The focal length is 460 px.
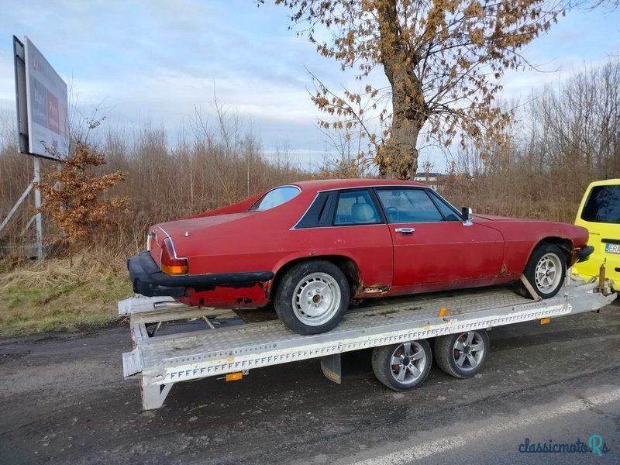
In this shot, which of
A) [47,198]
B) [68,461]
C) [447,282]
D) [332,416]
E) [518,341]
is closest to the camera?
[68,461]

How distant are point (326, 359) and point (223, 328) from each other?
3.19ft

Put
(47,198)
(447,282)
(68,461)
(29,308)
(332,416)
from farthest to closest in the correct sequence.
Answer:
(47,198) > (29,308) > (447,282) > (332,416) > (68,461)

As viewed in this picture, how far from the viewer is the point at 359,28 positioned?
9312 millimetres

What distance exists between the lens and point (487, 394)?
13.8ft

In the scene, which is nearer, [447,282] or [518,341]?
[447,282]

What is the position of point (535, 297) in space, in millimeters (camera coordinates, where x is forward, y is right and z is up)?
(5086, 2503, -726)

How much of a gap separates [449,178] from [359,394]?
36.3ft

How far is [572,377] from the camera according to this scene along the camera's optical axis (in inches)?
177

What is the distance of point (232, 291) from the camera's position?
12.2 ft

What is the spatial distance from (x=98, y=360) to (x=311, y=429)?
111 inches

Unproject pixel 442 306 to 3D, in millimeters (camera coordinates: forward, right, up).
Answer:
(4801, 1382, -774)

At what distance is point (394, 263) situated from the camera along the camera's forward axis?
169 inches

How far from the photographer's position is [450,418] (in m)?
3.73

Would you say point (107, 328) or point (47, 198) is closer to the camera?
point (107, 328)

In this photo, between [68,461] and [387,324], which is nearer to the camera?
[68,461]

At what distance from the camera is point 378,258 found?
13.9 ft

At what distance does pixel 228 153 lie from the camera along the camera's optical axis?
1326 cm

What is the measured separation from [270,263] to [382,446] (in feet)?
5.29

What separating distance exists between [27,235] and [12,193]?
2.22m

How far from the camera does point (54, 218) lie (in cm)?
880

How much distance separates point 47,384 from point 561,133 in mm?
19766

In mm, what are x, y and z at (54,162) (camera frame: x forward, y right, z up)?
(9961, -5542, 1522)
